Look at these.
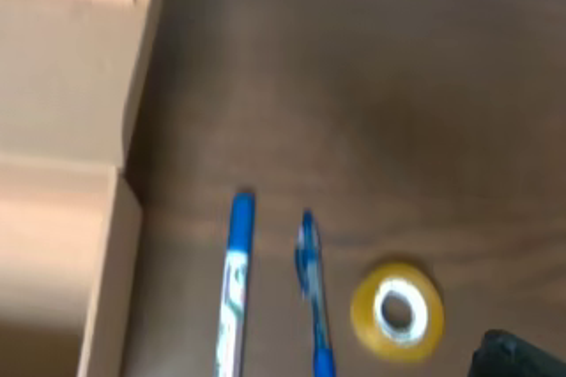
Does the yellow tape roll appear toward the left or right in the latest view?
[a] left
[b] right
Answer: b
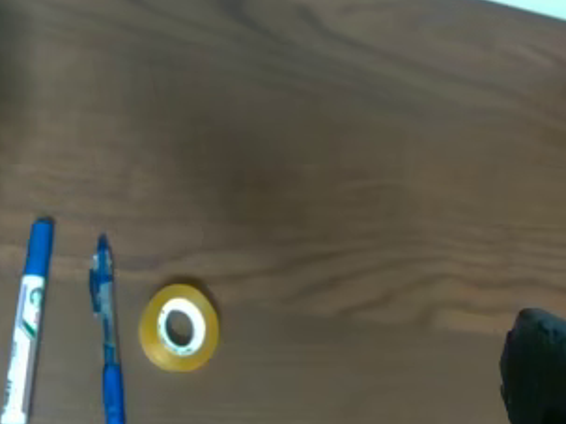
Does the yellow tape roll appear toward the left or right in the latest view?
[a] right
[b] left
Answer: b
